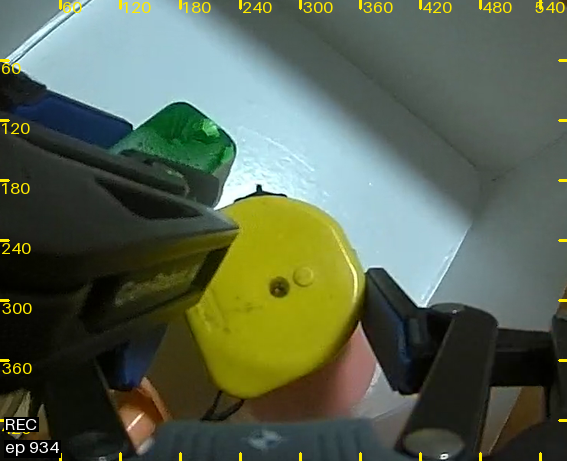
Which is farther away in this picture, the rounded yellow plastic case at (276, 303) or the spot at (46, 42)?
The spot at (46, 42).
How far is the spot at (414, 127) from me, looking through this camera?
26.9 cm.
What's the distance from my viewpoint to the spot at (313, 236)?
14.0 cm.
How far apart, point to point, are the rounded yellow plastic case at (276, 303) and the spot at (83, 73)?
15.5 cm.
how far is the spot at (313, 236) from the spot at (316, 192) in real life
10.9 cm.
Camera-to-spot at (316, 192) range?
24.7 cm.
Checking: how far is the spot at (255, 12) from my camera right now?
26.3 cm.
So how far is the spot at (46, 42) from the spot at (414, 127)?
17.8 cm.
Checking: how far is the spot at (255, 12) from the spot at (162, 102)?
6.8 cm.
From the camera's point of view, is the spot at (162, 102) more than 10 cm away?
Yes.
